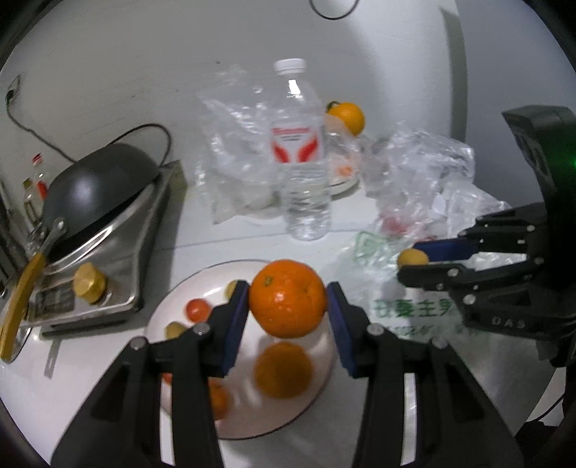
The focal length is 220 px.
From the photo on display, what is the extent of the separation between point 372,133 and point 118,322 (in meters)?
0.747

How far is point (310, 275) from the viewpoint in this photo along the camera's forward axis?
0.371 ft

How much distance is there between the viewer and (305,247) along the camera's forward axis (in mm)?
286

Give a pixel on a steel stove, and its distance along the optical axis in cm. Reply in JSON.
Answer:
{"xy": [127, 259], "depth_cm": 18.8}

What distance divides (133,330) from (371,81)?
2.513 ft

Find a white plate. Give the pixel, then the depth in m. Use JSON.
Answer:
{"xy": [187, 288], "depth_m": 0.214}

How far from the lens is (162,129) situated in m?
0.444

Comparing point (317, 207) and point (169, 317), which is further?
point (317, 207)

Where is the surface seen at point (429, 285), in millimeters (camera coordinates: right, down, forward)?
(96, 35, 122)

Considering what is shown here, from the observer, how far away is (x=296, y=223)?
283mm

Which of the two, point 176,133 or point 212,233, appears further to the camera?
point 176,133

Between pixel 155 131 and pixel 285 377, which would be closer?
pixel 285 377

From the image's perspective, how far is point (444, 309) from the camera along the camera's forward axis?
0.174m

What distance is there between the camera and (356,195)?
1.234 ft

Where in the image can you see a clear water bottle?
(304, 162)

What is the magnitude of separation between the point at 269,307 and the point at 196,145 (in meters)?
0.522

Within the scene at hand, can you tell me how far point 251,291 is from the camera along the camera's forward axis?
0.360 feet

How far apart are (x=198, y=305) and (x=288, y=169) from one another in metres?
0.172

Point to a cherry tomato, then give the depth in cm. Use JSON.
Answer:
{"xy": [197, 310], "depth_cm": 18.9}

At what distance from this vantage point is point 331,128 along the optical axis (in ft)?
1.102

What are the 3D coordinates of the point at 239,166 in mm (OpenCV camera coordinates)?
(-63, -89, 285)
